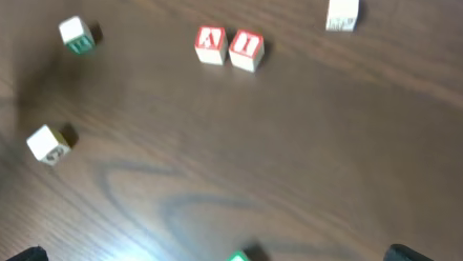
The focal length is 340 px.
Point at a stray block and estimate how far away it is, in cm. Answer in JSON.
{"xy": [343, 1], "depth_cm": 37.1}
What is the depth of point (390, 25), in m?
0.384
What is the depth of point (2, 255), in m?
0.395
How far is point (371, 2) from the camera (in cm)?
39.7
